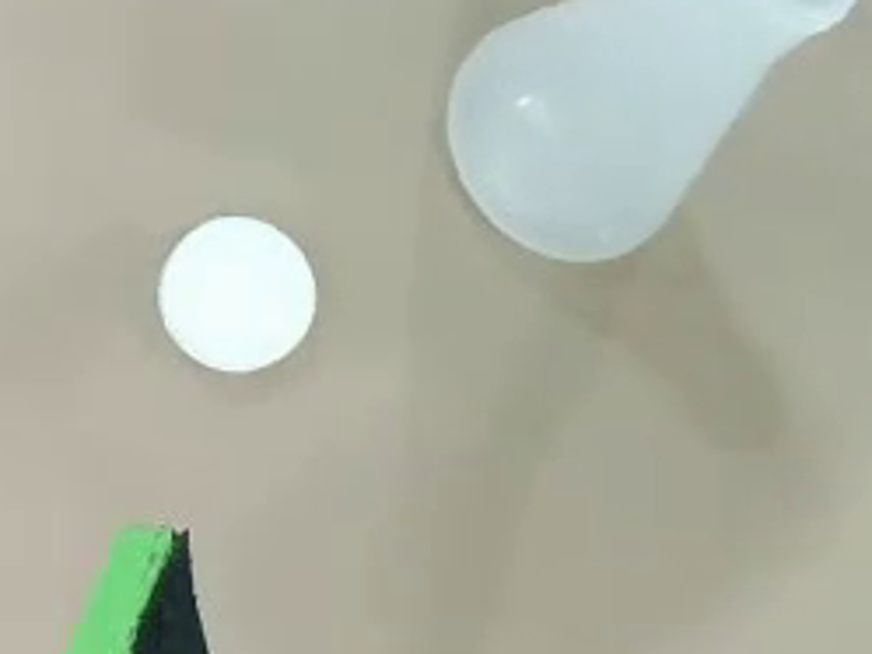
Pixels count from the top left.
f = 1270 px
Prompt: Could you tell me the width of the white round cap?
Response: Something like 5.3 cm.

